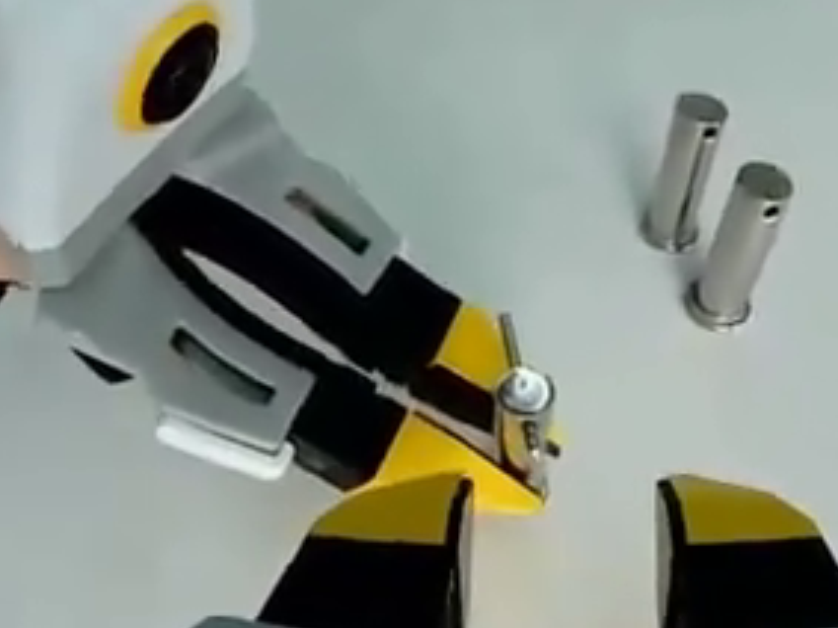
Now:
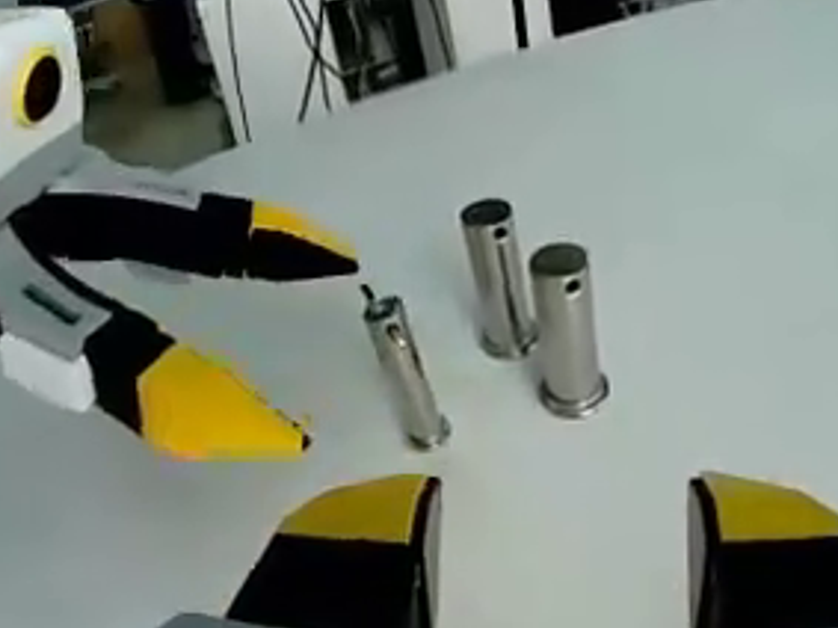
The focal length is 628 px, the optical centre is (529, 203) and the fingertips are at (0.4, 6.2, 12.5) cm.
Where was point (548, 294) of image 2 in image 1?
[740, 209]
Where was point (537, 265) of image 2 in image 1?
[742, 178]
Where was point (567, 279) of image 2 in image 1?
[767, 203]
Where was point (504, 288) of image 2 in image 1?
[687, 184]
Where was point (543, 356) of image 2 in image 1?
[706, 263]
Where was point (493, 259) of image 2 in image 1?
[690, 154]
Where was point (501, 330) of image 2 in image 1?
[667, 221]
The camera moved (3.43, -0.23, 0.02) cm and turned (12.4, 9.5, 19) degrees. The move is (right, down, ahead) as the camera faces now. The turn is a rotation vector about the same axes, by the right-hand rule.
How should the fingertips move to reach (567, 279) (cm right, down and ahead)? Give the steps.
In image 1: (767, 203)
Lens distortion: too large to triangulate
Estimated depth ≈ 19.6 cm
Right of the camera = (x - centre x) · depth / focal length = (567 - 529) · 19.6 / 628 = 1.2 cm
Down from the camera = (y - centre y) · depth / focal length = (279 - 203) · 19.6 / 628 = 2.4 cm
Offset = (right, down, depth) - fingertips = (1.2, 2.4, 19.6) - (0.4, 6.2, 12.5) = (0.8, -3.8, 7.1) cm
Would the fingertips close on that exact spot? no
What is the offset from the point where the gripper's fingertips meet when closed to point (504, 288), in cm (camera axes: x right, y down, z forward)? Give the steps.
In image 1: (687, 184)
Lens distortion: small
Without the rotation = (687, 184) rotated by (-12.4, -9.5, -19) degrees = (590, 285)
Disparity in x = 590 - 504 = 86 px
Pixels from centre = 590 - 529 = 61 px
Depth = (focal length · move right - pixels from centre · move ahead) / disparity = (628 · 3.43 - 61 · 0.02) / 86 = (2154.04 - 1.22) / 86 = 2152.82 / 86 = 25.0 cm
Right of the camera = (x - centre x) · depth / focal length = (504 - 529) · 25.0 / 628 = -1.0 cm
Down from the camera = (y - centre y) · depth / focal length = (288 - 203) · 25.0 / 628 = 3.4 cm
Offset = (right, down, depth) - fingertips = (-1.0, 3.4, 25.0) - (0.4, 6.2, 12.5) = (-1.4, -2.8, 12.5) cm
Would the fingertips close on that exact spot? no
